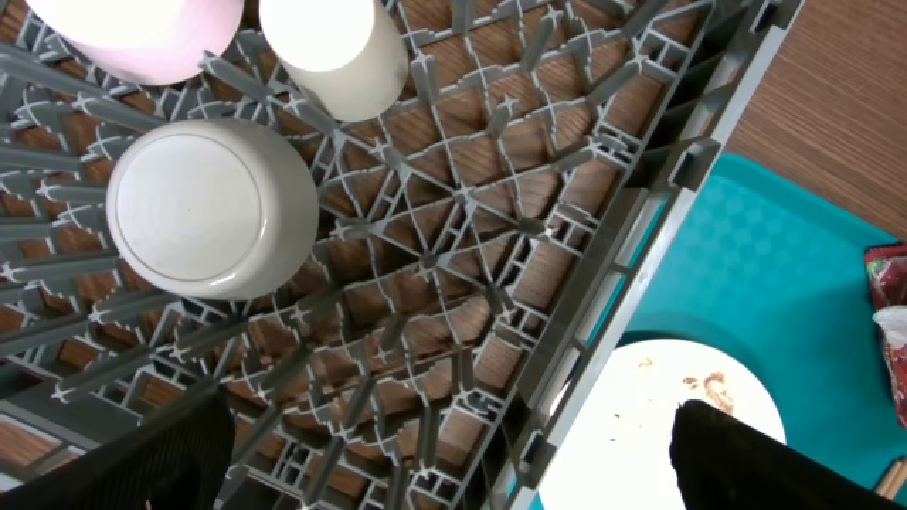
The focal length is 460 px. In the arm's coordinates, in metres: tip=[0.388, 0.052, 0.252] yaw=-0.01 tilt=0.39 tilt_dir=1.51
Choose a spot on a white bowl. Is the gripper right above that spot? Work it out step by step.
White bowl: at (213, 193)
Going straight down, the gripper lands at: (445, 278)
Offset right in the image ≈ -0.128 m
Offset up in the image ≈ 0.055 m
Image right, in the arm's axes = (cos(yaw), sin(yaw)) = (cos(-0.01), sin(-0.01)) = (1.000, -0.010)
Image up, in the arm's axes = (-sin(yaw), cos(yaw)) = (0.010, 1.000)
Move = offset right × image right + offset up × image up = -0.128 × (1.000, -0.010) + 0.055 × (0.010, 1.000) = (-0.127, 0.056) m
Target = tip + move = (0.388, 0.052) + (-0.127, 0.056) = (0.261, 0.108) m
Length of the move = √((-0.127)² + 0.056²) = 0.139 m
Lined up (within 0.02 m)? 0.139 ≥ 0.02, so no
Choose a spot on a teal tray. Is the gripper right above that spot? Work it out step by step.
Teal tray: at (757, 292)
Going straight down, the gripper lands at: (445, 278)
Offset right in the image ≈ 0.240 m
Offset up in the image ≈ -0.010 m
Image right, in the arm's axes = (cos(yaw), sin(yaw)) = (cos(-0.01), sin(-0.01)) = (1.000, -0.010)
Image up, in the arm's axes = (-sin(yaw), cos(yaw)) = (0.010, 1.000)
Move = offset right × image right + offset up × image up = 0.240 × (1.000, -0.010) + (-0.010) × (0.010, 1.000) = (0.240, -0.012) m
Target = tip + move = (0.388, 0.052) + (0.240, -0.012) = (0.628, 0.040) m
Length of the move = √(0.240² + (-0.012)²) = 0.240 m
Lined up (within 0.02 m)? 0.240 ≥ 0.02, so no
